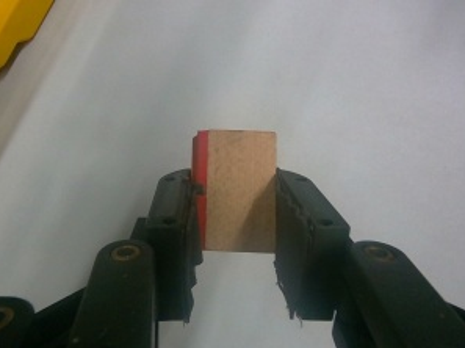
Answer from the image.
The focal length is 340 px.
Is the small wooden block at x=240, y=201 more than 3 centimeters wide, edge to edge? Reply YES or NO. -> NO
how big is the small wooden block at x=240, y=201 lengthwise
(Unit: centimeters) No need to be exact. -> 3
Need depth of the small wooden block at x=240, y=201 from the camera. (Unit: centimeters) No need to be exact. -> 9
